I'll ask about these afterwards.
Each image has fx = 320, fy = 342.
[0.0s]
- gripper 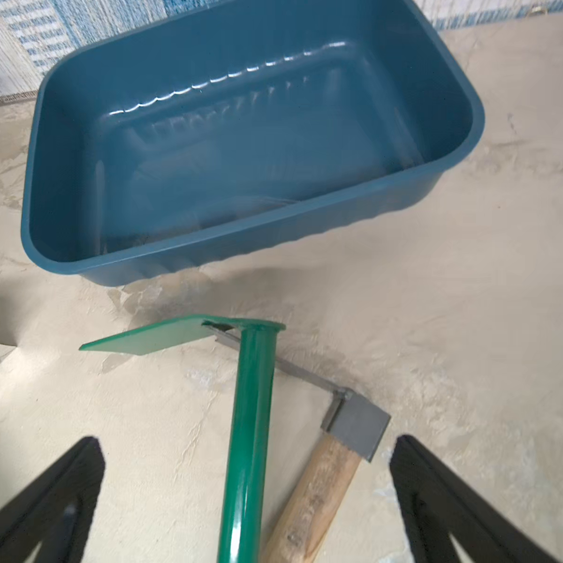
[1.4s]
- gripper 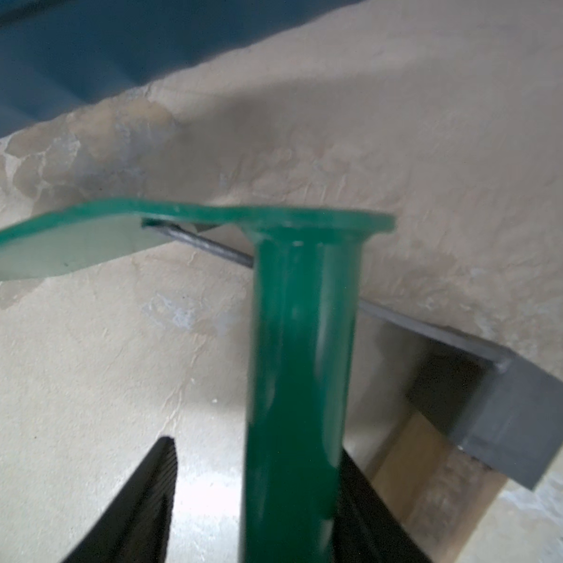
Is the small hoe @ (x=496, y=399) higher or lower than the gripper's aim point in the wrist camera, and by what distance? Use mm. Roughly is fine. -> 18mm up.
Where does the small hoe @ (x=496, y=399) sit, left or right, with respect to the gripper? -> The answer is right.
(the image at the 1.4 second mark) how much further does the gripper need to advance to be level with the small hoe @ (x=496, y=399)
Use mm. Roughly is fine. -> About 5mm.
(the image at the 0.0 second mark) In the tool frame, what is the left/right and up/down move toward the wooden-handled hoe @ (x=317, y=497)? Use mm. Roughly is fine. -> Approximately 43mm right and 111mm down.
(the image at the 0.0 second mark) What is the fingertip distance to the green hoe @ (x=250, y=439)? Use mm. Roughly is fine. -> My estimate: 96mm.
